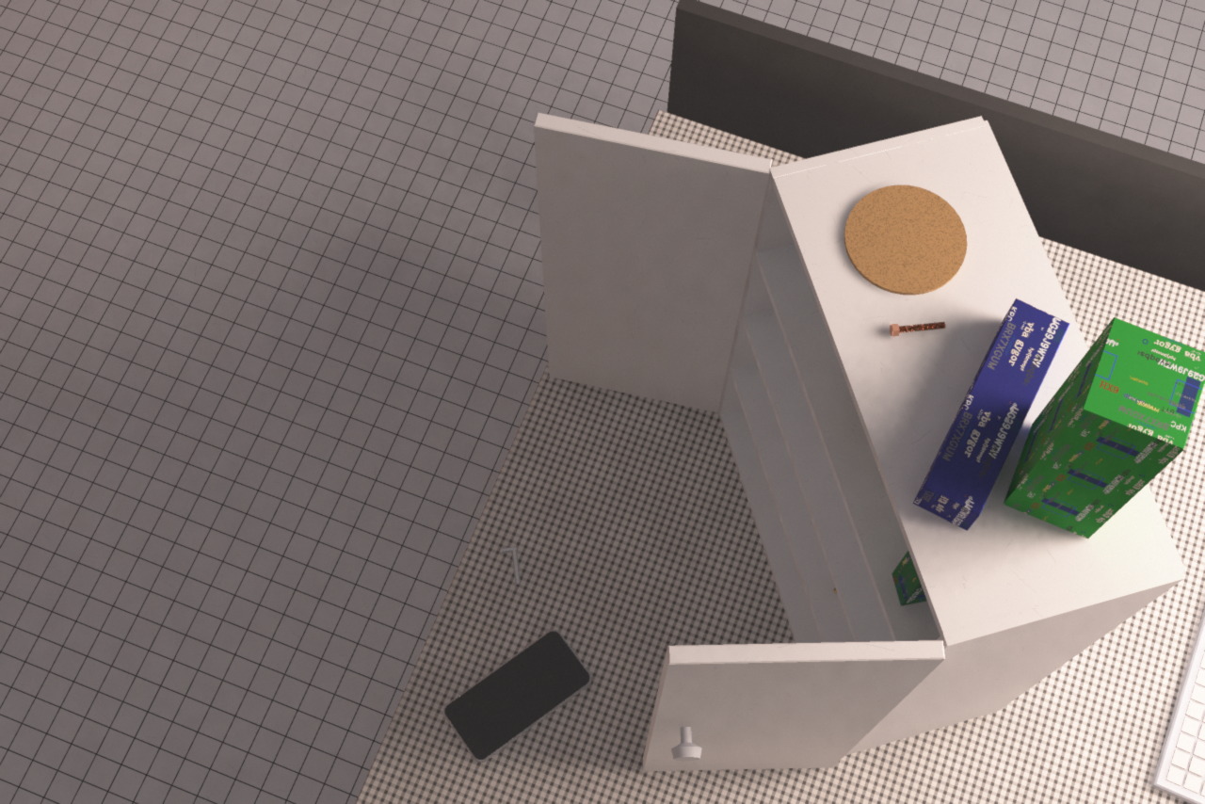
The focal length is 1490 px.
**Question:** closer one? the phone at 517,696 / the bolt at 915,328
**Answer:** the bolt

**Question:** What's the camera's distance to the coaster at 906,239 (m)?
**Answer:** 1.22 meters

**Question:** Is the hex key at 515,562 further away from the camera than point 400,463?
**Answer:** no

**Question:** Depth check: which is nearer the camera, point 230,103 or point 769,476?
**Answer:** point 769,476

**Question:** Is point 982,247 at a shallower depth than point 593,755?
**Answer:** yes

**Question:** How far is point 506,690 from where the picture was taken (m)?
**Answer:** 1.63 meters

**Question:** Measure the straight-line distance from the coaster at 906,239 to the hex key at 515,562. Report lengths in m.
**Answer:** 0.66 meters

